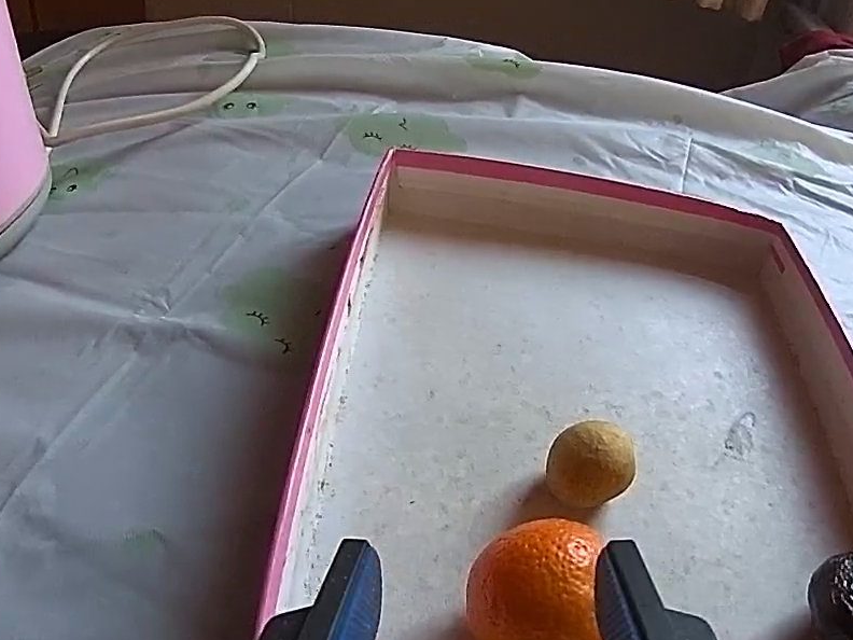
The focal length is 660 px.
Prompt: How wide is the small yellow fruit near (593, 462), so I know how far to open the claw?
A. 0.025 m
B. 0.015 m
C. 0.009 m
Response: A

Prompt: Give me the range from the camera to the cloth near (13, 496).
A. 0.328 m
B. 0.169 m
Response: B

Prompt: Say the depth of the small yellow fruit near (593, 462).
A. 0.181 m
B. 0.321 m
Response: A

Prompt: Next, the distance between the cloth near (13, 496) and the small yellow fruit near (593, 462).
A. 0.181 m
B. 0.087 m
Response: A

